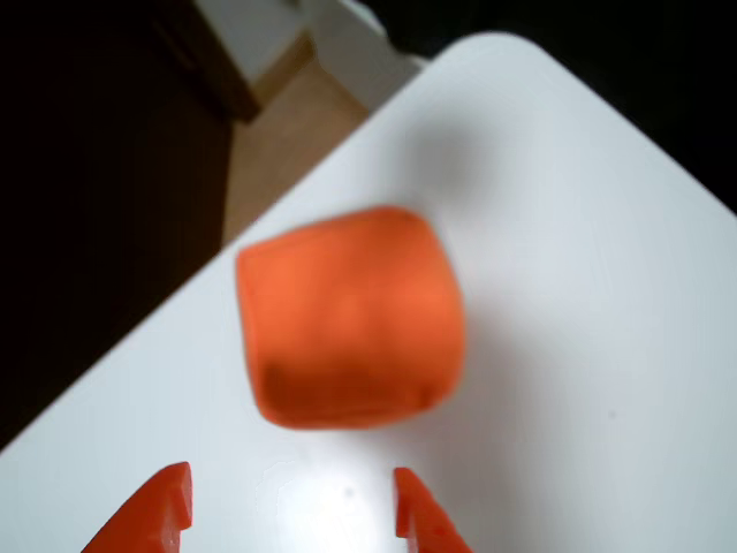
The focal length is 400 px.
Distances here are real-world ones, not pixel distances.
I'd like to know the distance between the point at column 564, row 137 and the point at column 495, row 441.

Approximately 0.137 m.

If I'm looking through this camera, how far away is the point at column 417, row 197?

Approximately 0.182 m.

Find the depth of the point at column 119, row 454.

Approximately 0.186 m.

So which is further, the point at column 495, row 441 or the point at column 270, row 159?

The point at column 270, row 159.

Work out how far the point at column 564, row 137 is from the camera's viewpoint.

Approximately 0.177 m.

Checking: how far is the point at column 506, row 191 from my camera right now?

Approximately 0.178 m.

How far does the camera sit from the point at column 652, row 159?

Approximately 0.174 m.

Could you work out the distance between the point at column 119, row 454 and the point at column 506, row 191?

Approximately 0.215 m.

